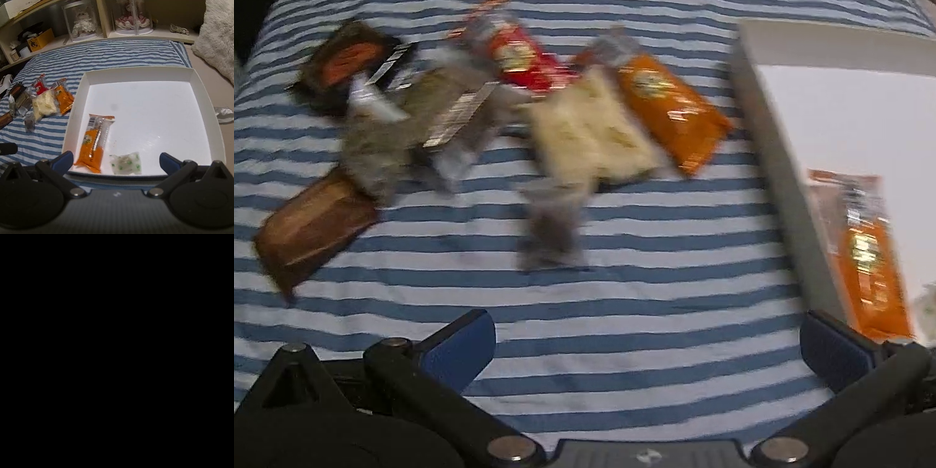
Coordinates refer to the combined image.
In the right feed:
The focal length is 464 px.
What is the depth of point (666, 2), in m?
0.401
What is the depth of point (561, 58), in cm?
34.3
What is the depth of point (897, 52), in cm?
39.9
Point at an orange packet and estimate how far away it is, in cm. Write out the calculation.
Location: (671, 107)
Opposite edges: (635, 116), (675, 75)
Span in pixels = sqrt((675 - 635)**2 + (116 - 75)**2) = 57 px
Real span ~ 4.0 cm
Depth = focal length * real span / span in pixels = 464 * 4.0 / 57 = 32.6 cm
